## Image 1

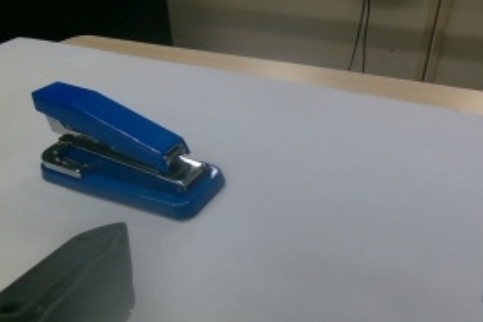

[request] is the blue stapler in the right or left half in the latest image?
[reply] left
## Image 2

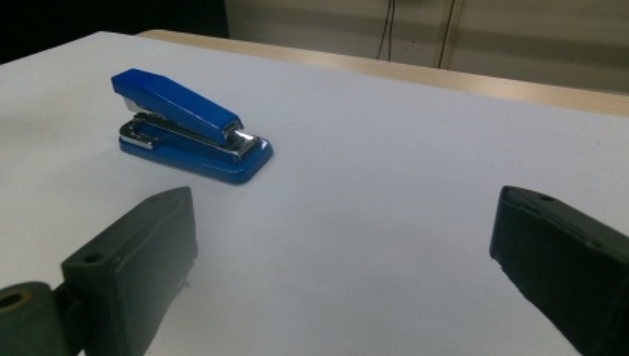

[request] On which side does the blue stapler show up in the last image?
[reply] left
